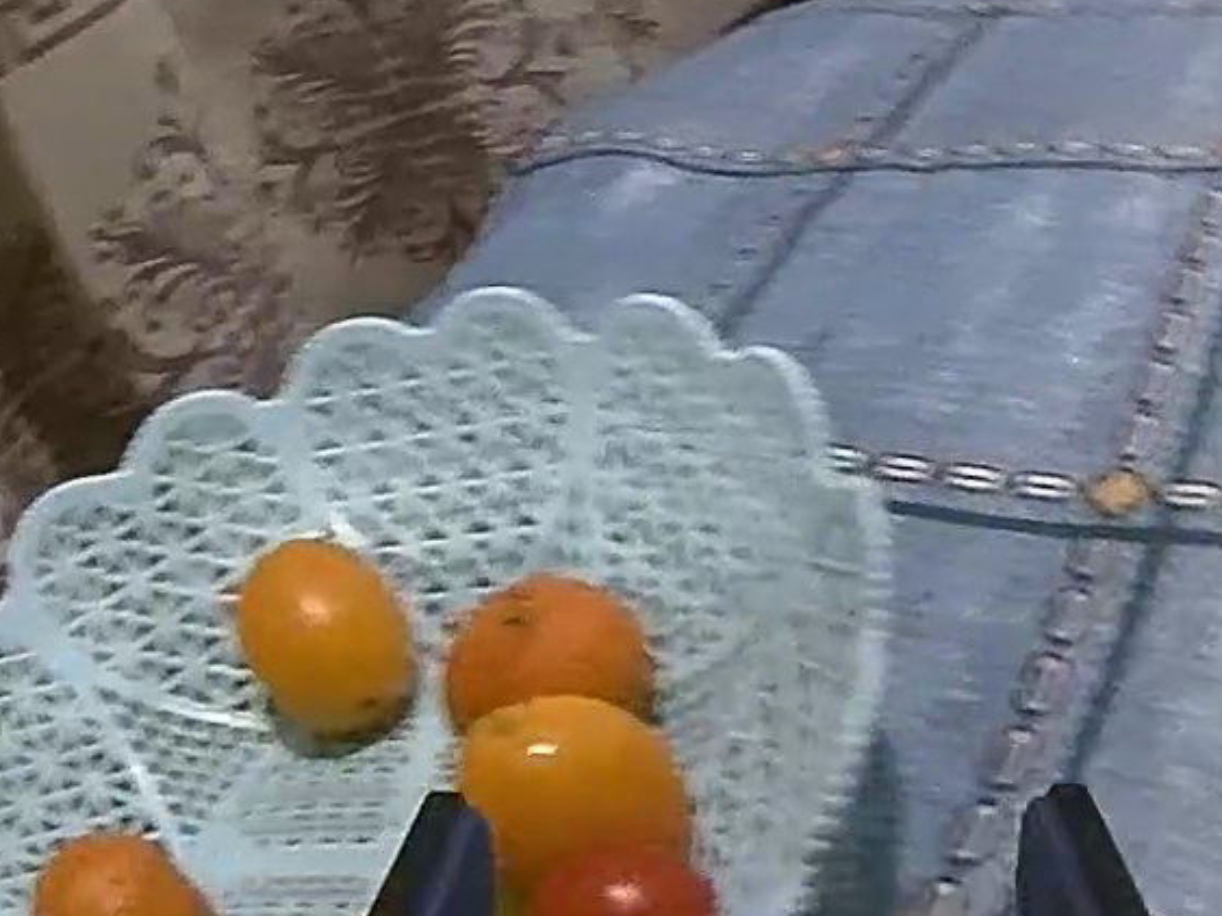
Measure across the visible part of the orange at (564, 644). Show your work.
Physical size ≈ 3.6 cm
Endpoints: (448, 654), (645, 638)
Size in pixels = √((645 − 448)² + (654 − 638)²) = 198 px
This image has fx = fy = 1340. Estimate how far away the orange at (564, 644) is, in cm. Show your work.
Depth = focal length × physical size / size in pixels = 1340 × 3.6 / 198 = 24.4 cm
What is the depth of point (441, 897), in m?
0.10
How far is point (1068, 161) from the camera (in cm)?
35.8
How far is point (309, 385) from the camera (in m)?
0.29
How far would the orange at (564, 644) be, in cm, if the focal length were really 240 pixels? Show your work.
Depth = focal length × physical size / size in pixels = 240 × 3.6 / 198 = 4.4 cm
